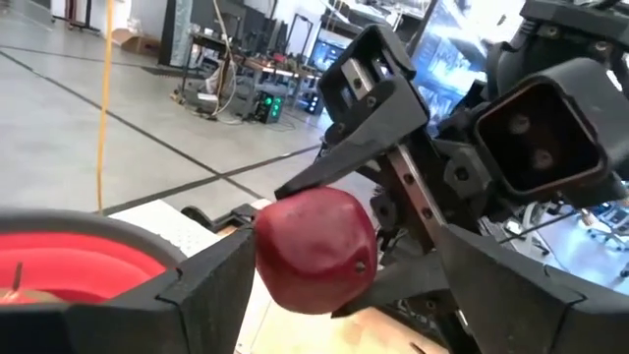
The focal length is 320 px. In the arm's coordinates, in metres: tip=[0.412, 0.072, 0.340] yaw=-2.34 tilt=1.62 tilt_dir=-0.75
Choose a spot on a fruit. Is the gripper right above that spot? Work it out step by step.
Fruit: pixel (314, 250)
Spot straight below the gripper: (346, 235)
Gap right in the image: about -0.009 m
Gap up in the image: about -0.008 m
Image right, in the arm's axes = (cos(yaw), sin(yaw)) = (cos(-2.34), sin(-2.34)) = (-0.696, -0.718)
Image up, in the arm's axes = (-sin(yaw), cos(yaw)) = (0.718, -0.696)
Move = gap right * image right + gap up * image up = -0.009 * (-0.696, -0.718) + (-0.008) * (0.718, -0.696) = (0.001, 0.012) m
New position = tip + move = (0.412, 0.072) + (0.001, 0.012) = (0.413, 0.084) m
Length of the move = sqrt(0.001^2 + 0.012^2) = 0.012 m
Lined up (within 0.02 m)? 0.012 < 0.02, so yes
